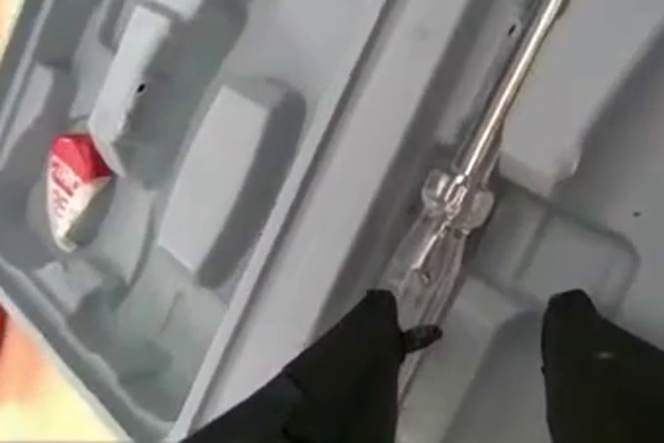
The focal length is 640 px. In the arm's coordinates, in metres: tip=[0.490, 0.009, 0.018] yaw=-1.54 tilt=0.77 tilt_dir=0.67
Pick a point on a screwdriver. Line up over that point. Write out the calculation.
Screwdriver: at (457, 198)
Going straight down, the gripper lands at: (505, 330)
Offset right in the picture ≈ -0.003 m
Offset up in the picture ≈ 0.023 m
Picture right, in the arm's axes = (cos(yaw), sin(yaw)) = (cos(-1.54), sin(-1.54)) = (0.031, -1.000)
Picture up, in the arm's axes = (-sin(yaw), cos(yaw)) = (1.000, 0.031)
Move = offset right * picture right + offset up * picture up = -0.003 * (0.031, -1.000) + 0.023 * (1.000, 0.031) = (0.023, 0.004) m
New position = tip + move = (0.490, 0.009) + (0.023, 0.004) = (0.513, 0.013) m
Distance to move = sqrt(0.023^2 + 0.004^2) = 0.023 m
Lined up before moving (within 0.02 m)? 0.023 >= 0.02, so no
